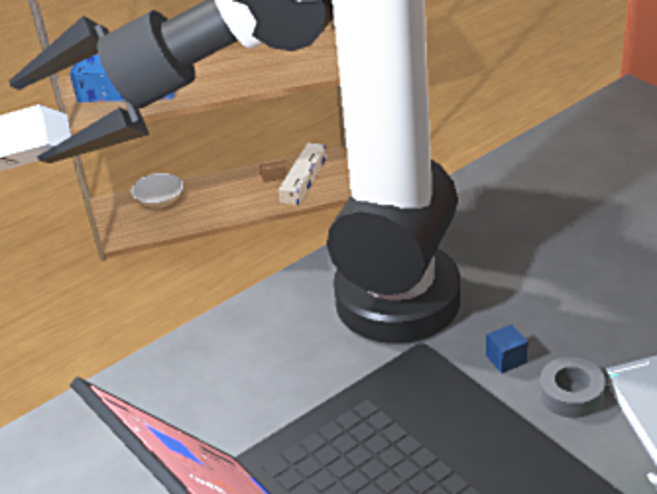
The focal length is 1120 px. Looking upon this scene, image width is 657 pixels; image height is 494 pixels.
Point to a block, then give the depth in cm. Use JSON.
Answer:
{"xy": [506, 349], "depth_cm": 98.4}

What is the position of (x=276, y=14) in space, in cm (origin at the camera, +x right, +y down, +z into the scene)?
(-4.4, -20.5, 101.8)

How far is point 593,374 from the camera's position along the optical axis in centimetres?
96.1

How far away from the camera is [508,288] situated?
109.1 cm

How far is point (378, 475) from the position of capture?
0.903m

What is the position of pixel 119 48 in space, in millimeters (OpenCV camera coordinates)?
(-188, -180, 1061)

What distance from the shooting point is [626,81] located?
138.3cm

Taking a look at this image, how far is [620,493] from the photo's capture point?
866 millimetres

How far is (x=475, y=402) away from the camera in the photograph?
37.71 inches

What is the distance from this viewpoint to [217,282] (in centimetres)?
245.2

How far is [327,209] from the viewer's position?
263.0 cm
